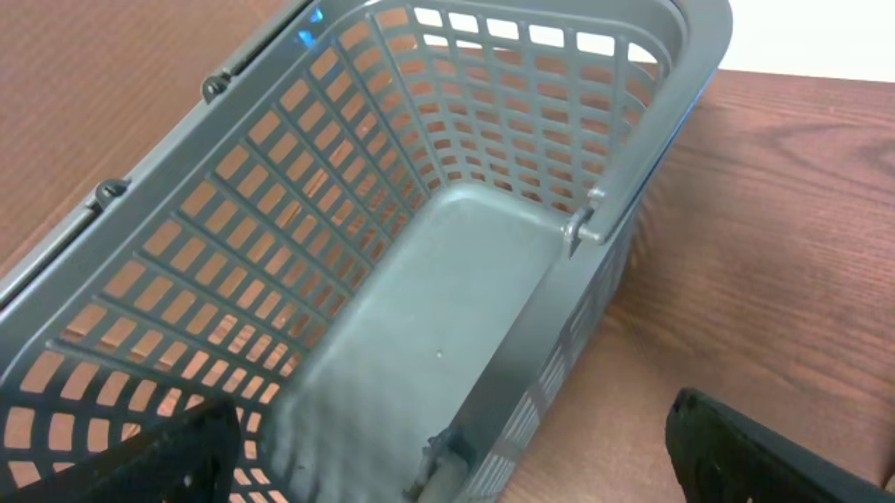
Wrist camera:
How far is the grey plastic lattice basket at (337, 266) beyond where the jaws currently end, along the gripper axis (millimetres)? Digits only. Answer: 323
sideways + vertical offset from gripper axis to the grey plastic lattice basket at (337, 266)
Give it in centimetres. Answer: 11 to the left, 14 down
